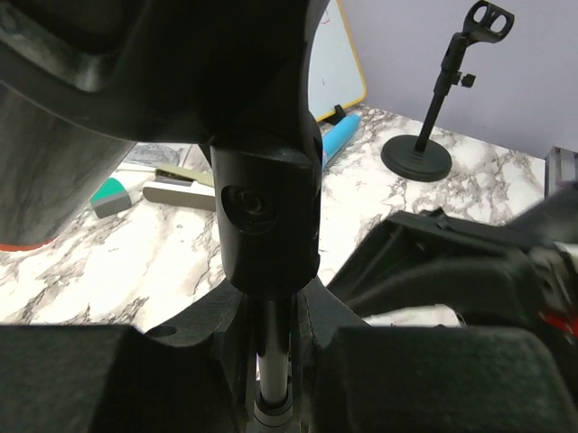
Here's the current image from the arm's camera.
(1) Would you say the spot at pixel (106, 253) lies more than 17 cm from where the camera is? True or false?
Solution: True.
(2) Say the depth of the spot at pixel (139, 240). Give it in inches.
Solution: 16.5 in.
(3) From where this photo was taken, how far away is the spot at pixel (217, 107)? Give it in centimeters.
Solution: 6.2 cm.
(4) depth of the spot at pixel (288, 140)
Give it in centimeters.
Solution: 7.0 cm.
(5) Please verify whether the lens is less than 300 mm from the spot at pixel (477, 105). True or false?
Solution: False.
